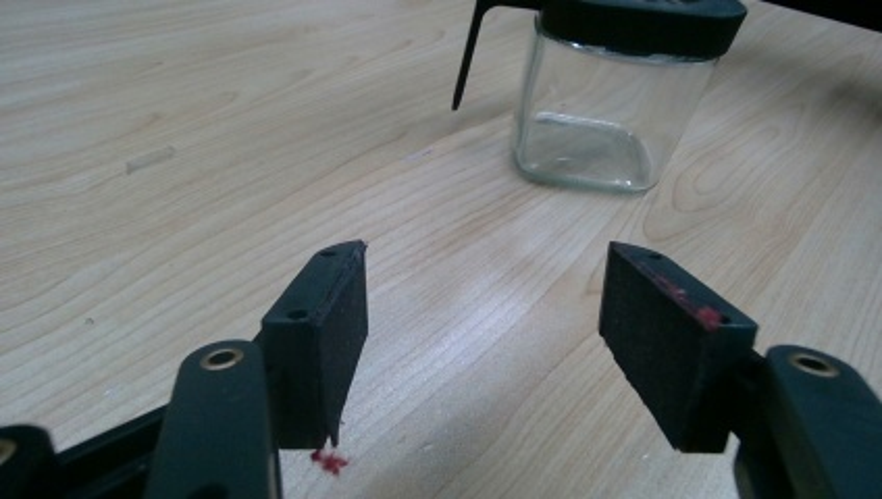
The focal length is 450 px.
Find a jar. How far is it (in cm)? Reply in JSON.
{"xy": [593, 119], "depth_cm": 18.9}
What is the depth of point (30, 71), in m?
0.259
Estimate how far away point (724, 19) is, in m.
0.156
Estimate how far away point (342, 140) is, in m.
0.232
